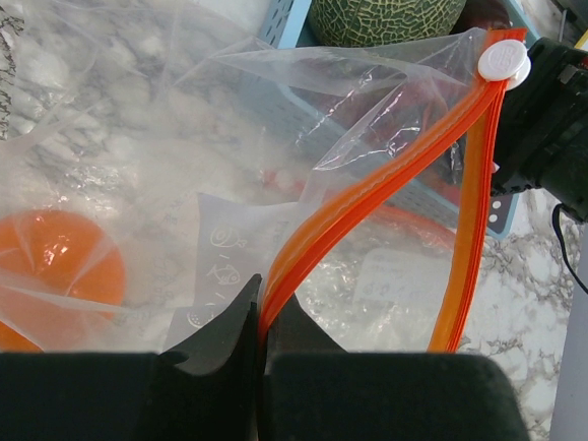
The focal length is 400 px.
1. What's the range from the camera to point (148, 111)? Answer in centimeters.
~27.6 cm.
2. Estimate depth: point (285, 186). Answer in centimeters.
~33.4 cm.
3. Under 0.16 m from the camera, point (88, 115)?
No.
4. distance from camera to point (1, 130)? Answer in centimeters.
~23.0 cm.
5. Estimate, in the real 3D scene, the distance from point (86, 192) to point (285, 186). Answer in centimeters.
~15.0 cm.
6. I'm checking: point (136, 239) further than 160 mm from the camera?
Yes.
